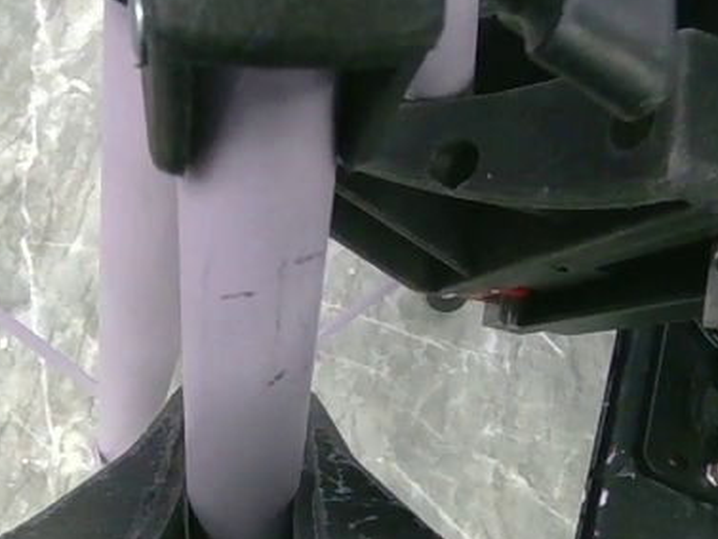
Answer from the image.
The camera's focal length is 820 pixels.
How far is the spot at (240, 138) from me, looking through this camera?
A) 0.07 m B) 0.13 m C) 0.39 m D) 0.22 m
A
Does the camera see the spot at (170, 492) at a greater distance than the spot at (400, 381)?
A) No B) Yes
A
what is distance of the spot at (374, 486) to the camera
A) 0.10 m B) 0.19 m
A
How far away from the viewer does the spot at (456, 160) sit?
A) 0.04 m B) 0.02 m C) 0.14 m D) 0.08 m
C
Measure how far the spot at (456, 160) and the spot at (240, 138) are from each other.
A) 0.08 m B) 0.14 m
A
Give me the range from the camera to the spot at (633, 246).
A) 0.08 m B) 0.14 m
B
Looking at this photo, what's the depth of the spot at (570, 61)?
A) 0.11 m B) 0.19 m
A
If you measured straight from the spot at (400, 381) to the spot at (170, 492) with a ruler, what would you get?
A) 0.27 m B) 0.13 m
A
